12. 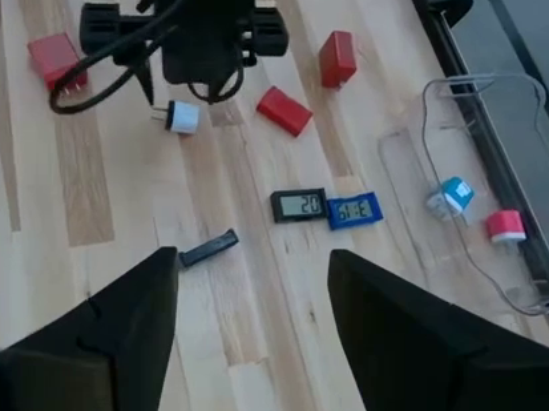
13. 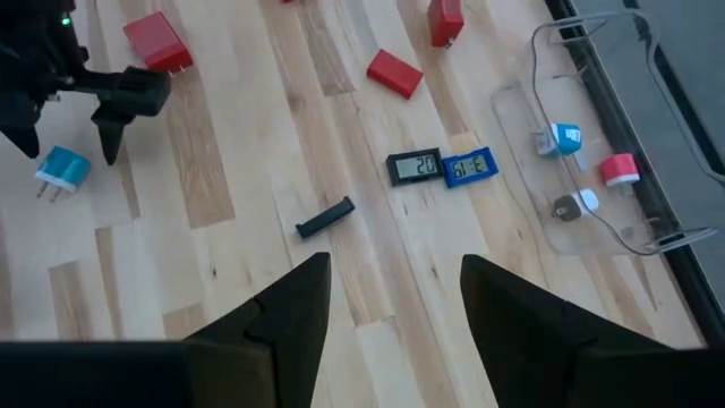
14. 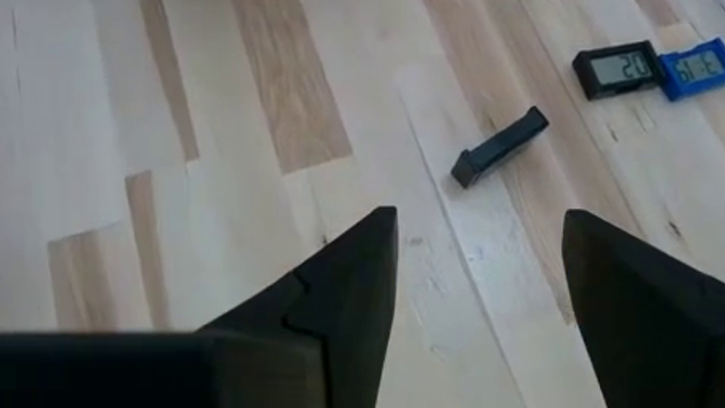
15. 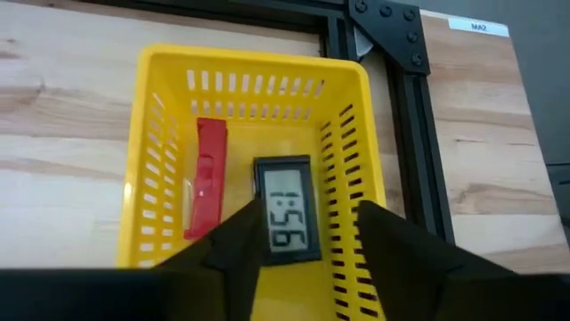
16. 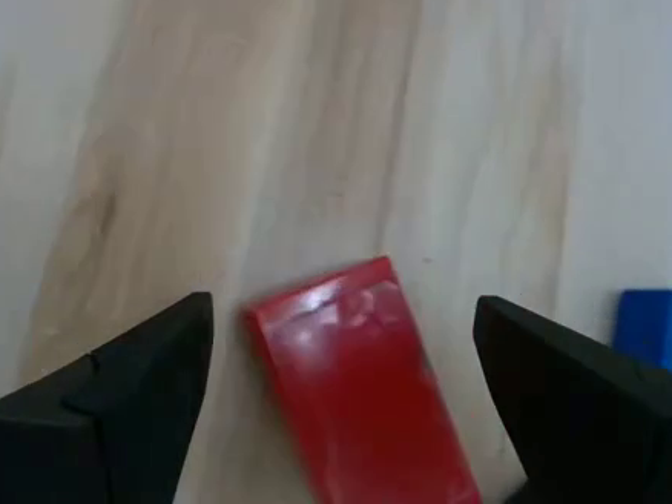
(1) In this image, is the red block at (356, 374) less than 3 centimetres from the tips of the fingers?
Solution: yep
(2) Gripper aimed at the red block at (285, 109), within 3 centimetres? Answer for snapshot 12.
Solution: nope
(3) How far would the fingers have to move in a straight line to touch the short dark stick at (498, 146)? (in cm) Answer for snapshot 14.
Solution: 21.4
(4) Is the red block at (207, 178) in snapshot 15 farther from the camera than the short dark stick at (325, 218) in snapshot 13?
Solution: nope
